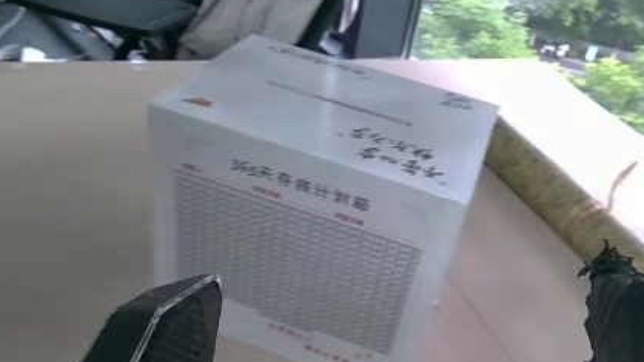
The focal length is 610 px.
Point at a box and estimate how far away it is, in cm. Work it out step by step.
Position in the image: (315, 173)
Edges: (155, 159), (450, 253)
Apparent span = √((450 - 155)² + (253 - 159)²) = 310 px
Real span ≈ 15.8 cm
Depth = focal length × real span / apparent span = 610 × 15.8 / 310 = 31.1 cm
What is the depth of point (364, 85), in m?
0.34
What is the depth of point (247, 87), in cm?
32.5
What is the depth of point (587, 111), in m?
0.71
